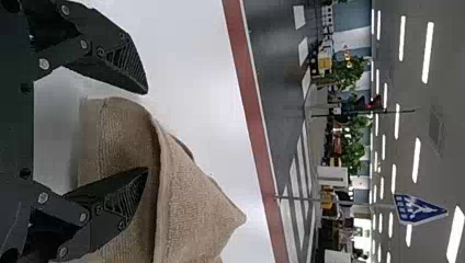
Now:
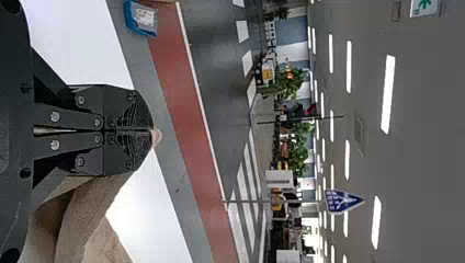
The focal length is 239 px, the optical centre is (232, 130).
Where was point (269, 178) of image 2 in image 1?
[320, 174]
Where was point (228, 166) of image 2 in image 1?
[282, 159]
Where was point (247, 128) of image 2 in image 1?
[301, 121]
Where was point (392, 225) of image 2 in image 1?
out of view
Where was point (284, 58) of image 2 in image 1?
[342, 46]
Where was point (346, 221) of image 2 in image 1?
[409, 229]
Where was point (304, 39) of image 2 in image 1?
[366, 24]
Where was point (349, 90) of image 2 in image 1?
[425, 80]
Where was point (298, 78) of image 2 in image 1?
[359, 67]
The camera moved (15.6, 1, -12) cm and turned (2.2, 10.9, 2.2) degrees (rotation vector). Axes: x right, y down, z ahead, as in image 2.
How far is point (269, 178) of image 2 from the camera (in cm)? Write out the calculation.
In image 1: (320, 174)
Lens distortion: small
Without the rotation = (320, 174) rotated by (-2.2, -10.9, -2.2) degrees = (273, 179)
Parallax in x = 273 - 269 = 4 px, too small to triangulate
Estimated depth ≈ 782.1 cm
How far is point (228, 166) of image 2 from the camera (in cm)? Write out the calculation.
In image 1: (282, 159)
Lens distortion: small
Without the rotation = (282, 159) rotated by (-2.2, -10.9, -2.2) degrees = (237, 167)
Parallax in x = 237 - 228 = 9 px, too small to triangulate
Estimated depth ≈ 434.0 cm
